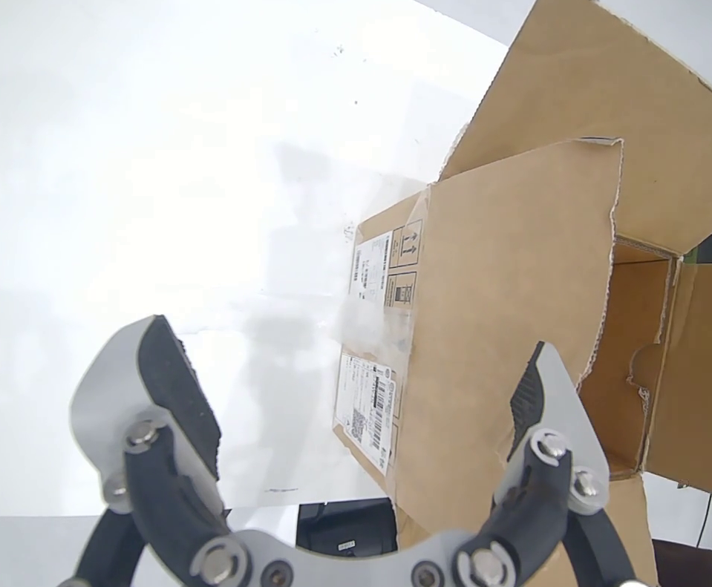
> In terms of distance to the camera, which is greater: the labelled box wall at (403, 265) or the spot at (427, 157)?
spot at (427, 157)
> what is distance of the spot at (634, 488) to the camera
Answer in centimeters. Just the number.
32.4
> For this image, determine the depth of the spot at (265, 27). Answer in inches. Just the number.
14.7
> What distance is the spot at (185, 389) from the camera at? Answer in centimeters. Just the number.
10.0
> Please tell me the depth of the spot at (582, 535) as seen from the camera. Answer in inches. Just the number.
2.8
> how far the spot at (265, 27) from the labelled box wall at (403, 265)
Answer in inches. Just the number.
11.6
